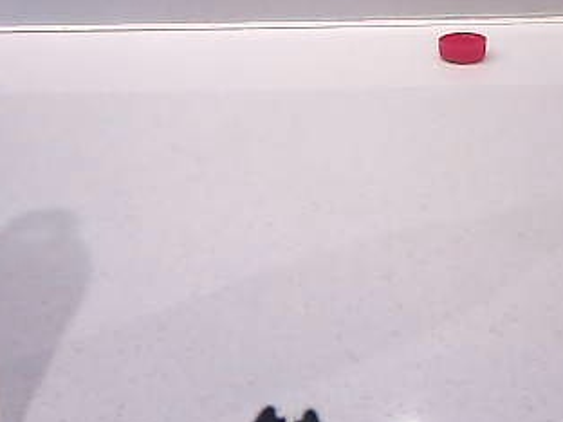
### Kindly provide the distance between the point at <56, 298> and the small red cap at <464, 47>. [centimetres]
Around 32.1 cm.

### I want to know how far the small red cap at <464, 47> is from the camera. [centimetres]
Around 53.6 cm.

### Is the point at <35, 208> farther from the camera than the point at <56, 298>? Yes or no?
Yes.

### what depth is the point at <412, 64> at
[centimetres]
Around 54.2 cm.

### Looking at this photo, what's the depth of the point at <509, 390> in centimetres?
Around 27.2 cm.

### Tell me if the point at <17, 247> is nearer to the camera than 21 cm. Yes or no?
No.

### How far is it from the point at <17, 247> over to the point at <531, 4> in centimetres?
Around 40.9 cm.

